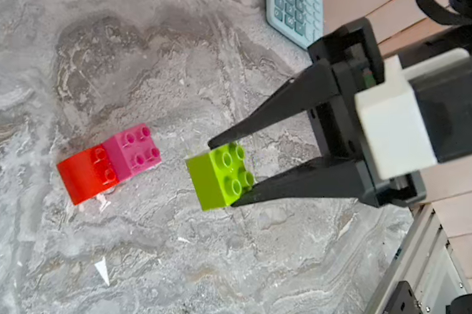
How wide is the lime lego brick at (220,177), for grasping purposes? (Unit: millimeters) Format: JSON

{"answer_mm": 33}

